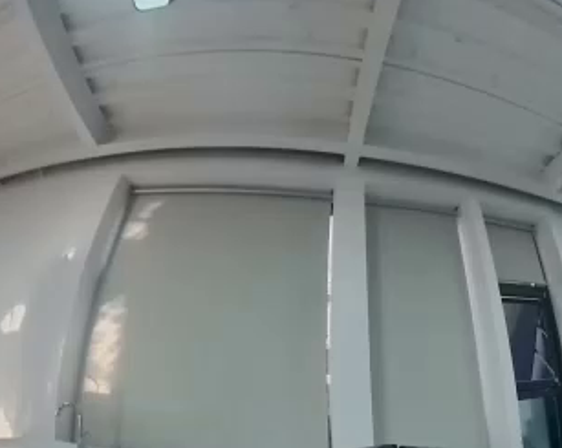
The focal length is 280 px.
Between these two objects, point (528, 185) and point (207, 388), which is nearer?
point (207, 388)

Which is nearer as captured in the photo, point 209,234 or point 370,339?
point 370,339

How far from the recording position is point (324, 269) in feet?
5.866

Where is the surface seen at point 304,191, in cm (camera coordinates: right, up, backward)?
(16.9, 24.6, -217.8)

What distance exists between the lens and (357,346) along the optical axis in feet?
4.445

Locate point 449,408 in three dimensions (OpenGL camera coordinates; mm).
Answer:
(918, -1060, -1157)

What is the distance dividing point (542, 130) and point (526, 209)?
0.693 m

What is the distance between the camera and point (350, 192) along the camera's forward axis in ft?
6.521

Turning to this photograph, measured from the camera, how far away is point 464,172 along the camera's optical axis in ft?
6.156

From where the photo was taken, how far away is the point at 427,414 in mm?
1166

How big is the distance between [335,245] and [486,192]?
133.2cm

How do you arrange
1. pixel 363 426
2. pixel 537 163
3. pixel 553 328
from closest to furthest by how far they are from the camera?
pixel 363 426, pixel 553 328, pixel 537 163

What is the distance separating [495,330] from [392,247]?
91.1 cm

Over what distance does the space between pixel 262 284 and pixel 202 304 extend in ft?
1.255

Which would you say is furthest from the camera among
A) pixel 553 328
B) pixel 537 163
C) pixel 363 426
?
pixel 537 163

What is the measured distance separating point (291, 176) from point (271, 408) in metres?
1.535

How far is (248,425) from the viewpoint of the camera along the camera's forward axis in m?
1.286

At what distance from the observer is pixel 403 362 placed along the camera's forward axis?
137.3 cm

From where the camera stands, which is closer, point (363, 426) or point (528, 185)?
point (363, 426)

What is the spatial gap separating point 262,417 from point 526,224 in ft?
8.720

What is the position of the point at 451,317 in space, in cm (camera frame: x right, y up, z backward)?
(108.2, -57.5, -150.2)

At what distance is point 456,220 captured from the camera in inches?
77.97

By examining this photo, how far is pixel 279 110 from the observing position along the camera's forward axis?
2.034 m
